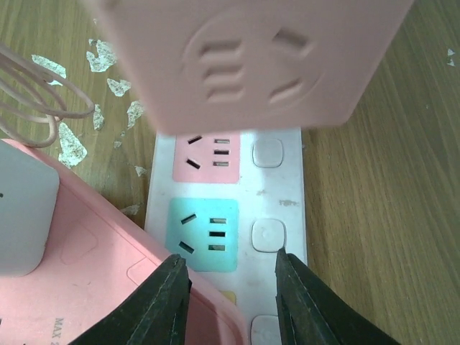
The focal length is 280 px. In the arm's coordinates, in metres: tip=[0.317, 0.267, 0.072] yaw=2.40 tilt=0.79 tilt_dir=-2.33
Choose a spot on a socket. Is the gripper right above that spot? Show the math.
Socket: pixel (280, 192)
Spot straight below the gripper: (231, 270)
Gap right in the image ≈ 0.024 m
Gap up in the image ≈ 0.036 m
Image right, in the arm's axes = (cos(yaw), sin(yaw)) = (cos(2.40), sin(2.40)) = (-0.737, 0.675)
Image up, in the arm's axes = (-sin(yaw), cos(yaw)) = (-0.675, -0.737)
Move = gap right × image right + gap up × image up = 0.024 × (-0.737, 0.675) + 0.036 × (-0.675, -0.737) = (-0.042, -0.010) m
New position = tip + move = (0.317, 0.267) + (-0.042, -0.010) = (0.275, 0.257) m
Distance to move = √((-0.042)² + (-0.010)²) = 0.043 m
Lined up (within 0.02 m)? 0.043 ≥ 0.02, so no
